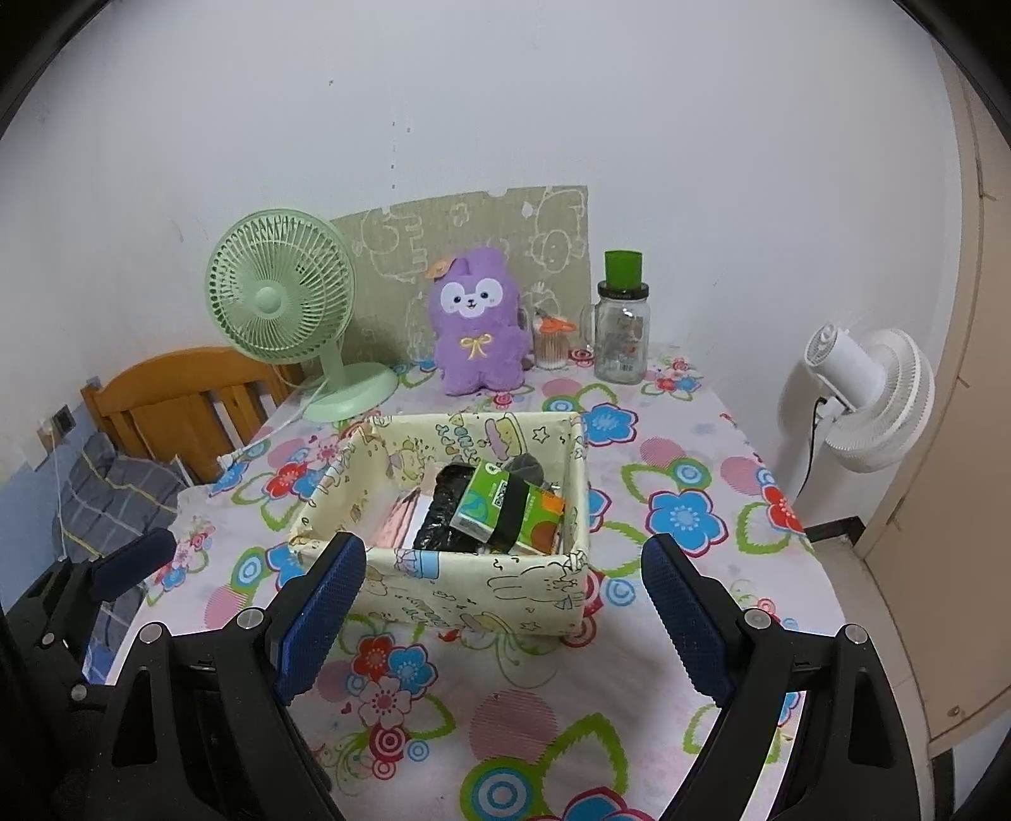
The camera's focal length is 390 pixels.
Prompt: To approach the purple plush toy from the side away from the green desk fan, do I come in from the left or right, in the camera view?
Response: right

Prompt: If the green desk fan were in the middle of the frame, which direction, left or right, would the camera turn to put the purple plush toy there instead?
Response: right

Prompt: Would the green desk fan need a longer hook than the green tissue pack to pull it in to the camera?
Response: yes

